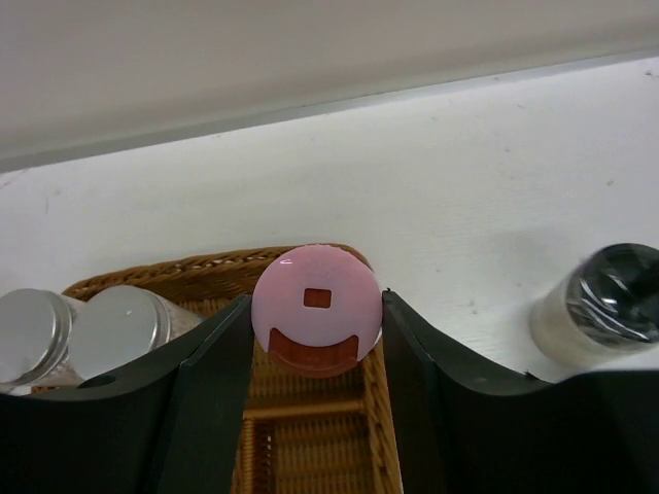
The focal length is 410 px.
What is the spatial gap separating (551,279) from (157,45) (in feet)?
1.429

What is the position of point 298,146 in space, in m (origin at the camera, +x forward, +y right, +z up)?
(0.454, -0.037, 0.116)

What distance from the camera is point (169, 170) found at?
18.69 inches

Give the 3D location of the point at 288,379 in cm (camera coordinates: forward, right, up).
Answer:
(35.0, -3.7, -11.2)

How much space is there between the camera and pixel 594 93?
1.363 ft

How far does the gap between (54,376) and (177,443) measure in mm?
234

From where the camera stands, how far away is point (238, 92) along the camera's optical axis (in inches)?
18.56

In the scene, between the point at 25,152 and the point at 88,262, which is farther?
the point at 25,152

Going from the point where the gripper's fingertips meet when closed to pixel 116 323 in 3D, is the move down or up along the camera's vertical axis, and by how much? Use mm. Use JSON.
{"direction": "down", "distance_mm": 23}

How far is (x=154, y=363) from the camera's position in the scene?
0.085 metres

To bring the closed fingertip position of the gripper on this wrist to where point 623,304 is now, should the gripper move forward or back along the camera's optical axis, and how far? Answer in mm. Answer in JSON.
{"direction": "forward", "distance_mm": 83}

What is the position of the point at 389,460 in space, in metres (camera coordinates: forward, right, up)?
(0.266, 0.039, -0.139)

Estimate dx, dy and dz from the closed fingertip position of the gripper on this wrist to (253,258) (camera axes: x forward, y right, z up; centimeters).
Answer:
(19.3, -6.0, 1.2)

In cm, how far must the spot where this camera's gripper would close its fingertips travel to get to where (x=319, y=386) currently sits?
21.7

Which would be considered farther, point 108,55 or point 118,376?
point 108,55

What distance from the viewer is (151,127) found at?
510 millimetres

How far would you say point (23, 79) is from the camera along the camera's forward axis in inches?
17.02

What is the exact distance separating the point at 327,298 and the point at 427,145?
0.329 metres

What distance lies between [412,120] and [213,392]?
0.404 m

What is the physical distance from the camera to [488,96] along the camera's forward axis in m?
0.436

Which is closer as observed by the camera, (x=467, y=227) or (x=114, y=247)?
(x=467, y=227)

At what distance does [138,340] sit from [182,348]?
153 mm

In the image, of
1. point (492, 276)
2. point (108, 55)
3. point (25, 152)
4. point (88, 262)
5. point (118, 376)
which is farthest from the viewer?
point (25, 152)

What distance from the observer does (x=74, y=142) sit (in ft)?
1.731

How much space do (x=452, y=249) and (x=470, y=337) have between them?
0.081 metres

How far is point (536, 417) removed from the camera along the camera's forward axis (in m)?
0.041

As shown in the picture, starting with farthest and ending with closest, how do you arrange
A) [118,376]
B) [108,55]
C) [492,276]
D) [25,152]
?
[25,152]
[108,55]
[492,276]
[118,376]
